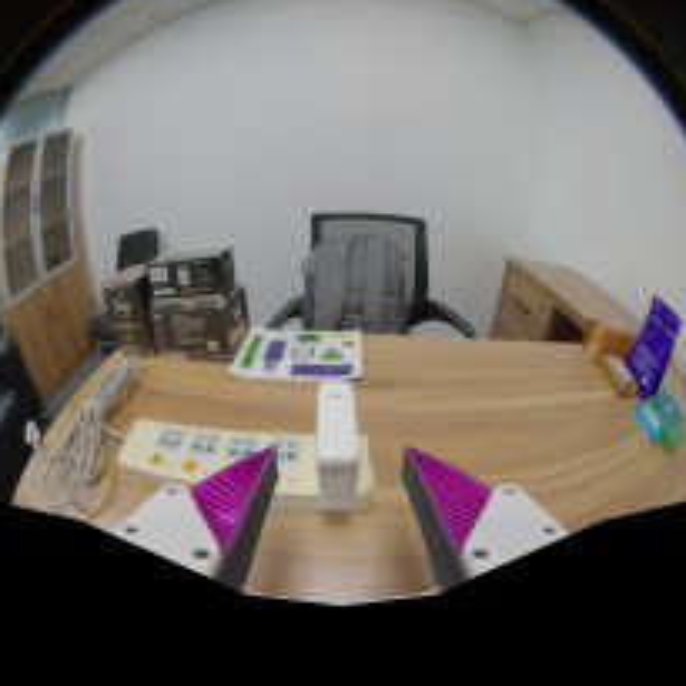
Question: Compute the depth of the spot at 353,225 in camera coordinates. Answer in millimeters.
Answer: ~963 mm

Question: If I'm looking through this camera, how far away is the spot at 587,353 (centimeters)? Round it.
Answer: ~47 cm

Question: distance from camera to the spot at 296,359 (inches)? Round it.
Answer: ~18 in

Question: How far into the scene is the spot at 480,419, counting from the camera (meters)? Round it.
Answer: ~0.34 m

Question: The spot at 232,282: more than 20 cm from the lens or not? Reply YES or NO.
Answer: YES

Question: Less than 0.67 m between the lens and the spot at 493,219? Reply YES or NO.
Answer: NO

